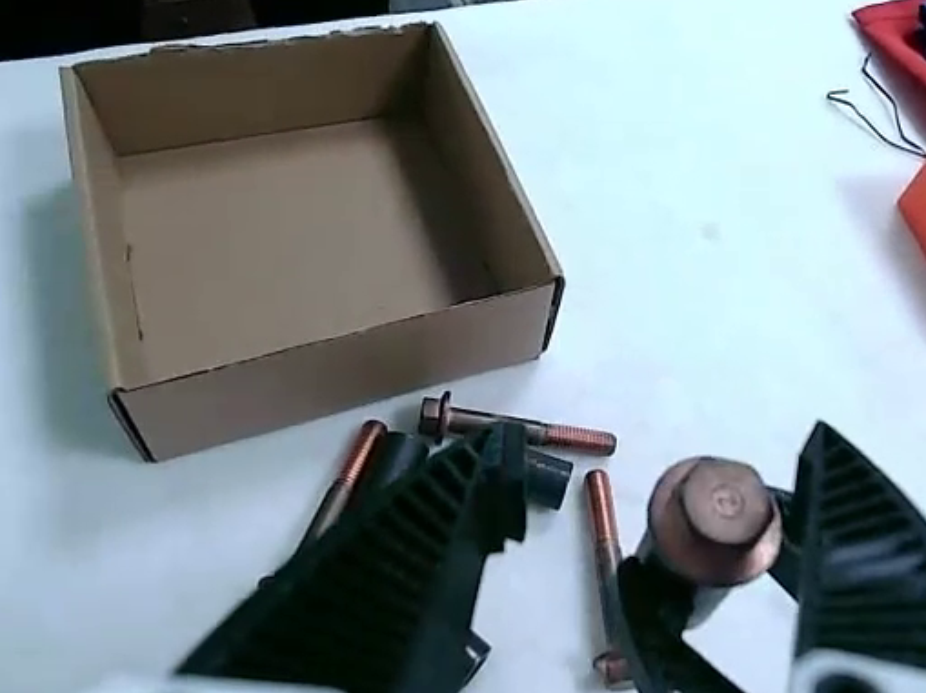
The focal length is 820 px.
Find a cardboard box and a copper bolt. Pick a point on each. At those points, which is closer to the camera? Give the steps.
Cardboard box: pixel (317, 242), depth ≈ 36.8 cm
Copper bolt: pixel (604, 530), depth ≈ 30.3 cm
Comparison: 30.3 < 36.8
Closer: copper bolt
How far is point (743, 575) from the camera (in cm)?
13.5
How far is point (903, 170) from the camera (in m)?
0.46
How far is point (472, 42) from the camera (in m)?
0.47
